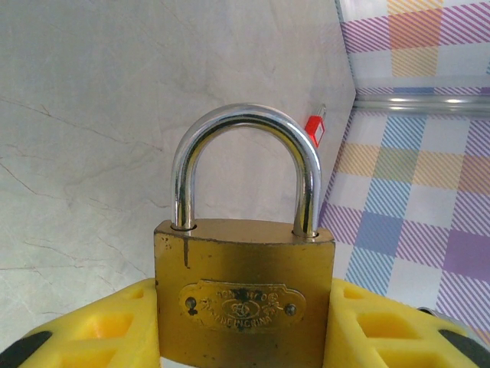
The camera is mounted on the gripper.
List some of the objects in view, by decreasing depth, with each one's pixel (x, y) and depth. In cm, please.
checkered fabric: [406, 207], 67.8 cm
silver metal tube: [471, 106], 67.4 cm
checkered fabric: [417, 47], 61.1 cm
small red object: [315, 127], 52.1 cm
silver metal tube: [305, 159], 7.2 cm

